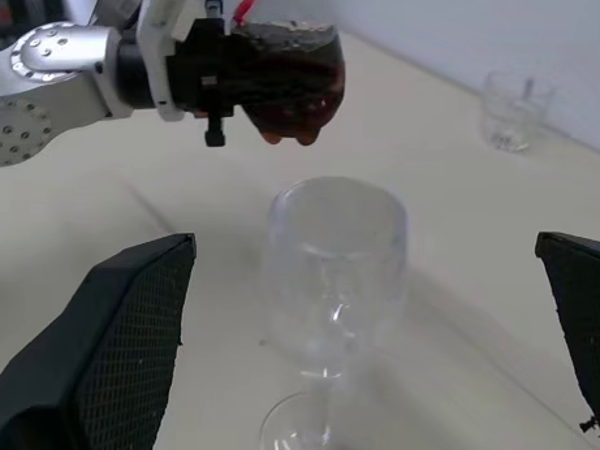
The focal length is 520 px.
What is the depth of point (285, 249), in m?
0.200
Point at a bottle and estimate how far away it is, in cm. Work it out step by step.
Pixel: (285, 18)
Edge pixels: (251, 43), (336, 29)
Size in pixels = sqrt((336 - 251)^2 + (43 - 29)^2) = 86 px
Actual size: about 5.4 cm
Depth = focal length * actual size / size in pixels = 520 * 5.4 / 86 = 32.7 cm
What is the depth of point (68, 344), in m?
0.064
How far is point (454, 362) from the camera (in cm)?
37.2
